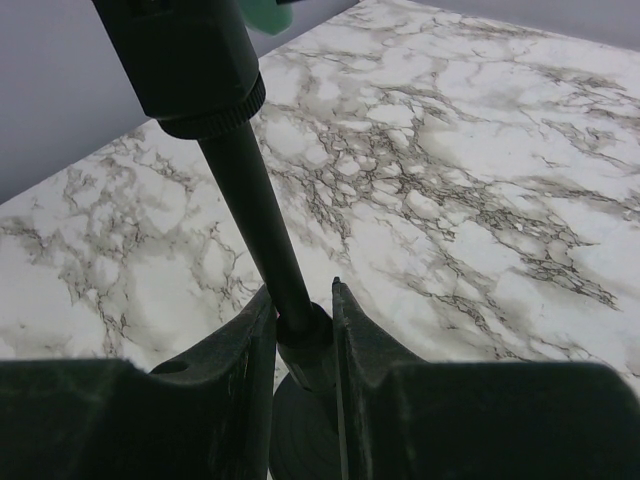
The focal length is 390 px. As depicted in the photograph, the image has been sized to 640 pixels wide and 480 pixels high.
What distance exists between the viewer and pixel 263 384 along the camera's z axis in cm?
10.7

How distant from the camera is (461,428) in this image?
0.101 feet

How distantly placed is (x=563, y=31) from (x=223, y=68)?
60.4cm

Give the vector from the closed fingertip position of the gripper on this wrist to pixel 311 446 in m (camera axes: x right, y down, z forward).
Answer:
(-0.001, 0.104, 0.088)

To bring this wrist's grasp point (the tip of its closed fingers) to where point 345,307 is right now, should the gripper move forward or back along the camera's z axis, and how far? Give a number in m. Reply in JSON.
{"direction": "back", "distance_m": 0.031}

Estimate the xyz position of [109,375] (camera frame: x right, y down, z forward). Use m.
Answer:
(-0.020, 0.013, 0.037)

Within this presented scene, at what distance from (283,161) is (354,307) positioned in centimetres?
33.6

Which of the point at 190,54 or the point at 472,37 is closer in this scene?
the point at 190,54

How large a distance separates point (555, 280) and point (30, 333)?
1.447ft

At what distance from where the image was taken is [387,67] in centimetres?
51.9

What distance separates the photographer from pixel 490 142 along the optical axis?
397 millimetres

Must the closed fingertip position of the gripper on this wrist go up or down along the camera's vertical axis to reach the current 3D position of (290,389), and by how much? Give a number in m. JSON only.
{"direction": "down", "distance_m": 0.079}

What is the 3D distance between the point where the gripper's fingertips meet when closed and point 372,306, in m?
0.17

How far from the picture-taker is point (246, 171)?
8.1 centimetres

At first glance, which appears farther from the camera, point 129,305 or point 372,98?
point 372,98

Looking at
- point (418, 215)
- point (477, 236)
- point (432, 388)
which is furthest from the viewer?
point (418, 215)

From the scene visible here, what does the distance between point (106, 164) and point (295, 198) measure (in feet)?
0.88

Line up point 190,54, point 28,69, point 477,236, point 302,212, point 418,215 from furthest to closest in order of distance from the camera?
1. point 28,69
2. point 302,212
3. point 418,215
4. point 477,236
5. point 190,54

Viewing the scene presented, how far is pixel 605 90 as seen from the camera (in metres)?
0.42

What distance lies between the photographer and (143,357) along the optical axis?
311 mm

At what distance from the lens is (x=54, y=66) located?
473 millimetres

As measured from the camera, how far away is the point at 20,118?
0.48 meters

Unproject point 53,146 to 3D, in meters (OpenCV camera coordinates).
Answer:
(-0.357, -0.127, 0.515)

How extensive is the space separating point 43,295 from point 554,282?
17.63 inches

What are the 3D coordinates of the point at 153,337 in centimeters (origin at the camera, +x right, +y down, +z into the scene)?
(-13.9, 7.8, 32.1)

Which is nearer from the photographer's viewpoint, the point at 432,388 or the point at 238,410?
the point at 432,388

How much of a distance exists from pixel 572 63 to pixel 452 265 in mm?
332
